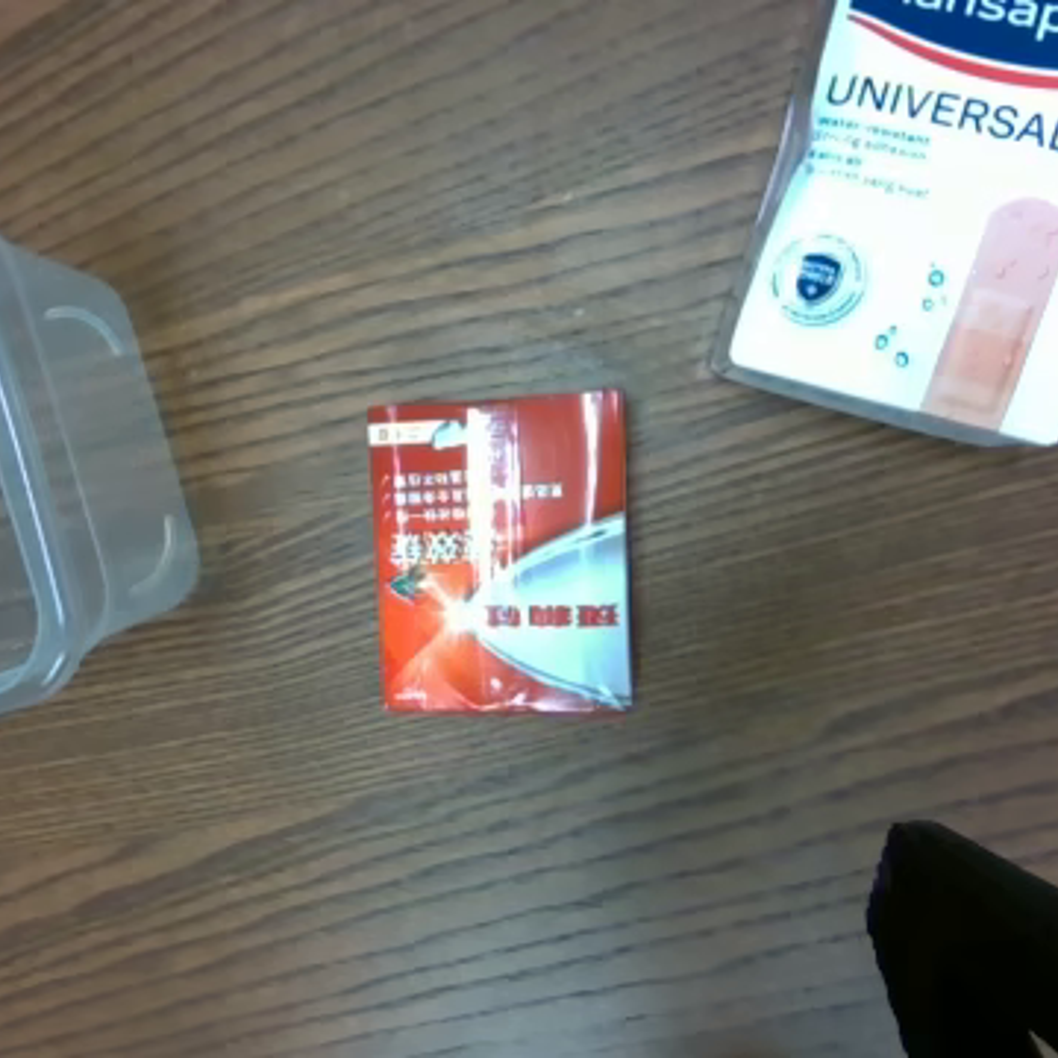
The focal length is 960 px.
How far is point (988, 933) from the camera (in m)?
0.075
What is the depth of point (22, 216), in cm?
32.1
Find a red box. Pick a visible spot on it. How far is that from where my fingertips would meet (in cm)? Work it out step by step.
Where the fingertips would meet: at (403, 875), depth ≈ 9.5 cm
Red box: at (495, 471), depth ≈ 25.9 cm
Ahead = object depth - fingertip depth = 25.9 - 9.5 = 16.4 cm
Right of the fingertips ≈ 2.4 cm
Down from the fingertips ≈ -4.9 cm
Straight-line distance = √(ahead² + right² + down²) = √(16.4² + 2.4² + (-4.9)²) = 17.3 cm
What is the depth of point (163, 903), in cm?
32.7
